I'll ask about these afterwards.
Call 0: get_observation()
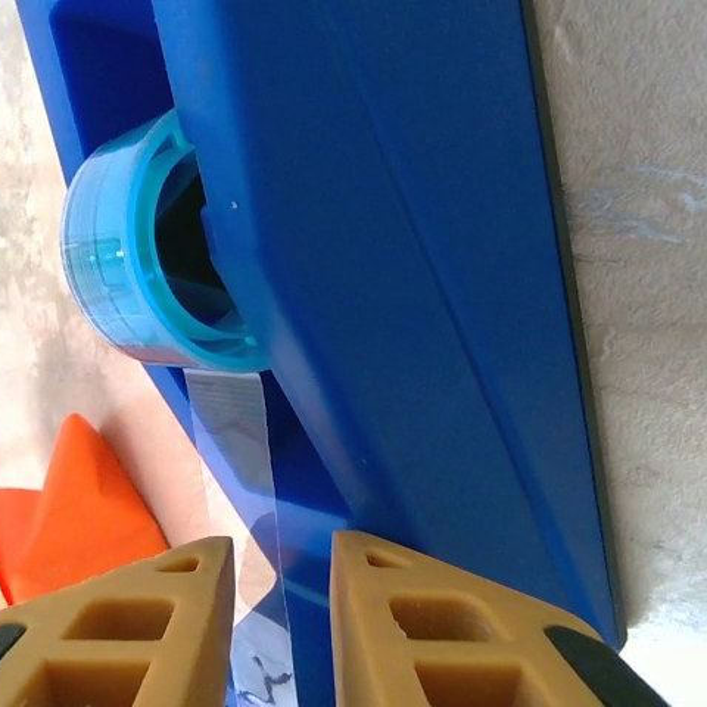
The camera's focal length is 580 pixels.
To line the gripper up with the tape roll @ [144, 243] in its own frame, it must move 5.2 cm up.
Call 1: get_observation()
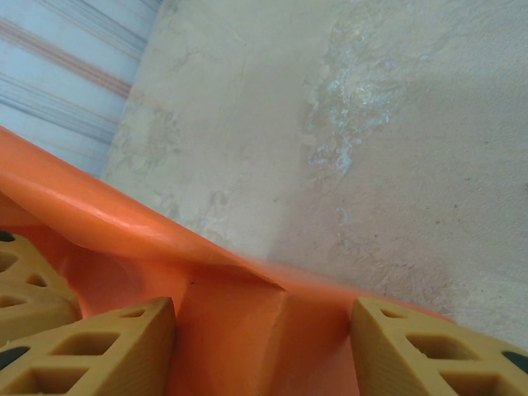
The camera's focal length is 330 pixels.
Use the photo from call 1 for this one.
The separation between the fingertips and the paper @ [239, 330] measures 1.7 cm.
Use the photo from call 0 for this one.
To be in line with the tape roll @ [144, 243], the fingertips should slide 1.8 cm to the left.
